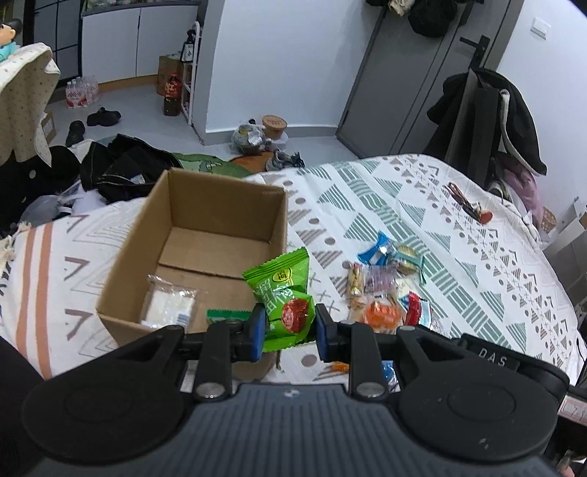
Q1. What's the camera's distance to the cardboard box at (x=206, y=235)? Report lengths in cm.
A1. 36.0

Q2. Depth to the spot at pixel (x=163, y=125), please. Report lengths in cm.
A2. 137.4

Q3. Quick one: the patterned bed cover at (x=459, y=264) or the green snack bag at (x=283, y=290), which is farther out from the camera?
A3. patterned bed cover

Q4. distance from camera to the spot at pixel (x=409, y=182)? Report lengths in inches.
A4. 23.3

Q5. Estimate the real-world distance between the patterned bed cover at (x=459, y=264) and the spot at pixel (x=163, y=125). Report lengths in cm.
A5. 159.8

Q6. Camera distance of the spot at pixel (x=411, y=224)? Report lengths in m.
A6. 0.485

